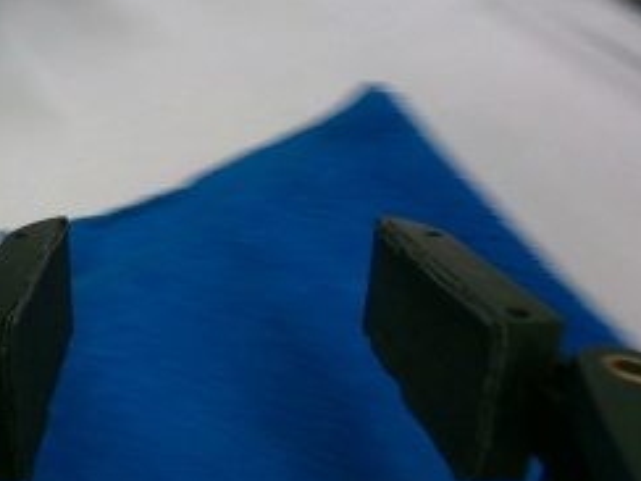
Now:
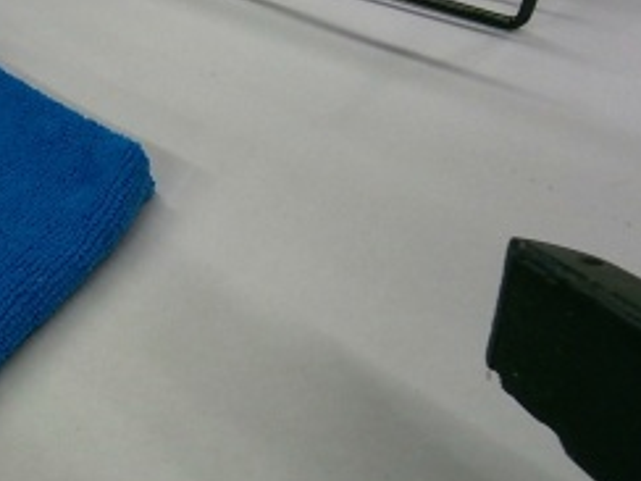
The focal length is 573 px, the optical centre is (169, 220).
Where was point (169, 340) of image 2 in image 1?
out of view
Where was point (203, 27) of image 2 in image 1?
out of view
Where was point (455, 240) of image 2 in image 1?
out of view
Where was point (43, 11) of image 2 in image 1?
[519, 118]
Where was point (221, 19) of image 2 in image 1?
out of view
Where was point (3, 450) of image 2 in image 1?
out of view
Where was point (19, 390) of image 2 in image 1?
out of view
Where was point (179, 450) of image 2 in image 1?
out of view
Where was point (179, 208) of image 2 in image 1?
out of view
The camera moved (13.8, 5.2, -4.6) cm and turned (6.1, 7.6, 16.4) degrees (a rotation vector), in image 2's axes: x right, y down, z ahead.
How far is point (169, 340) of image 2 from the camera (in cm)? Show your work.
Same point in image 1: out of view, so can't triangulate
Depth: about 15.0 cm
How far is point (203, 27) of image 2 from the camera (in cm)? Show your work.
Same point in image 1: out of view, so can't triangulate
Depth: about 22.6 cm
